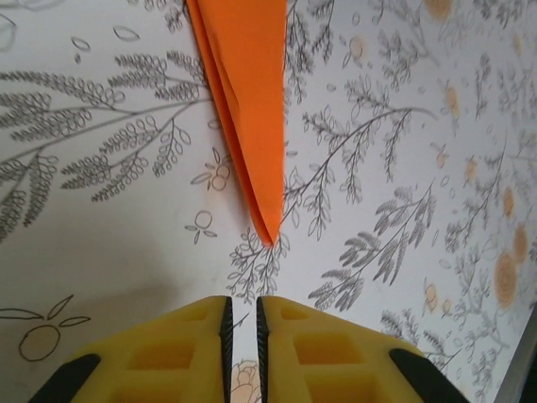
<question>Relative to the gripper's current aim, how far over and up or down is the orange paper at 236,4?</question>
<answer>left: 0.3 centimetres / up: 7.0 centimetres</answer>
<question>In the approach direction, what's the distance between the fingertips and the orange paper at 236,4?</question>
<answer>roughly 6.7 centimetres</answer>
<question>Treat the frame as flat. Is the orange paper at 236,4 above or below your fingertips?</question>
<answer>above</answer>
